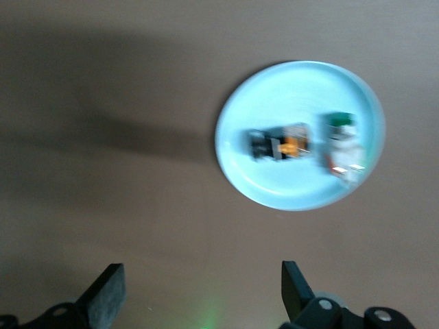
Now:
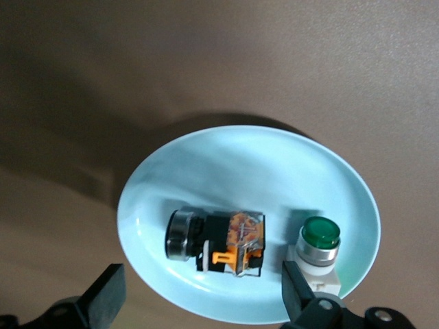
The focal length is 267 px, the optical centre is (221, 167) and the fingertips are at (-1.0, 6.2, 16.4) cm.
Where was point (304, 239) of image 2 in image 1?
[333, 126]
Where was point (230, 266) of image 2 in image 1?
[291, 154]
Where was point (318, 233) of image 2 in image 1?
[341, 117]
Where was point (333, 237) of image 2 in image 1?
[350, 118]
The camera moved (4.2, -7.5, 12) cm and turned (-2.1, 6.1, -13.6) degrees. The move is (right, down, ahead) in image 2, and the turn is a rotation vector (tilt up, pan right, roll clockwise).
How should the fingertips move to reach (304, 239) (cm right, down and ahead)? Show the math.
Same point in image 1: (333, 126)
Lens distortion: small
With the camera's turn undone = (333, 126) rotated by (2.1, -6.1, 13.6) degrees = (309, 141)
Disparity in y = 141 - 239 = -98 px
Pixels from centre = 141 - 167 = -26 px
Depth = (focal length × move down - pixels from centre × move ahead) / disparity = (267 × (-7.5) - (-26) × 12) / (-98) = (-2002.5 - (-312)) / (-98) = -1690.5 / (-98) = 17.2 cm
Right of the camera = (x - centre x) × depth / focal length = (304 - 221) × 17.2 / 267 = 5.3 cm
Down from the camera = (y - centre y) × depth / focal length = (239 - 167) × 17.2 / 267 = 4.6 cm
Offset = (right, down, depth) - fingertips = (5.3, 4.6, 17.2) - (-1.0, 6.2, 16.4) = (6.3, -1.6, 0.8) cm
Between the fingers? no
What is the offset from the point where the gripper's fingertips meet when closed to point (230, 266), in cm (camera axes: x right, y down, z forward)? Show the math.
Same point in image 1: (291, 154)
Lens distortion: small
With the camera's turn undone = (291, 154) rotated by (2.1, -6.1, 13.6) degrees = (264, 158)
Disparity in y = 158 - 266 = -108 px
Pixels from centre = 158 - 167 = -9 px
Depth = (focal length × move down - pixels from centre × move ahead) / disparity = (267 × (-7.5) - (-9) × 12) / (-108) = (-2002.5 - (-108)) / (-108) = -1894.5 / (-108) = 17.5 cm
Right of the camera = (x - centre x) × depth / focal length = (230 - 221) × 17.5 / 267 = 0.6 cm
Down from the camera = (y - centre y) × depth / focal length = (266 - 167) × 17.5 / 267 = 6.5 cm
Offset = (right, down, depth) - fingertips = (0.6, 6.5, 17.5) - (-1.0, 6.2, 16.4) = (1.6, 0.3, 1.1) cm
Between the fingers? maybe
